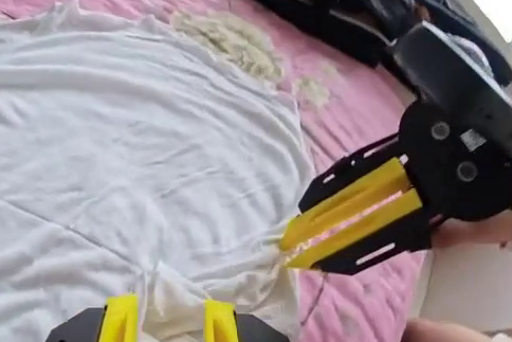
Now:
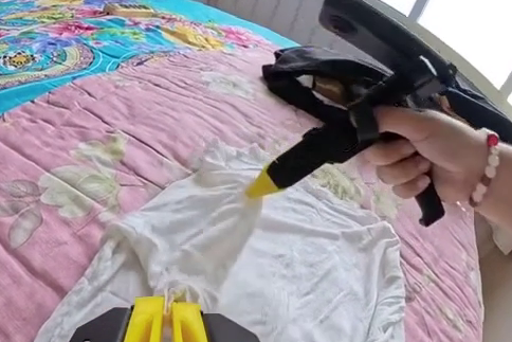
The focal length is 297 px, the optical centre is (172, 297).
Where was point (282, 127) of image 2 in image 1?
[202, 3]
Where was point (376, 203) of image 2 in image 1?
[300, 88]
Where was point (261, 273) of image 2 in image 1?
[100, 139]
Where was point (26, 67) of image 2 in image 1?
out of view
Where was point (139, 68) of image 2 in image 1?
out of view
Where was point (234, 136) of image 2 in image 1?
[130, 8]
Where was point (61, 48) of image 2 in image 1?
out of view
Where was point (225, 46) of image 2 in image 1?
out of view
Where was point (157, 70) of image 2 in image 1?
out of view
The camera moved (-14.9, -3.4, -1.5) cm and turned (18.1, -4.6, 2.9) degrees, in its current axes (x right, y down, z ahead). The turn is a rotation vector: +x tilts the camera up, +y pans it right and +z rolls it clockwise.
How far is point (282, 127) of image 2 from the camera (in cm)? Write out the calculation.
Match in image 1: (202, 3)
Lens distortion: too large to triangulate
Estimated depth ~ 48.9 cm
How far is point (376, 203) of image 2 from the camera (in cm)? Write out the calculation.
Match in image 1: (300, 88)
Lens distortion: too large to triangulate
Estimated depth ~ 43.7 cm
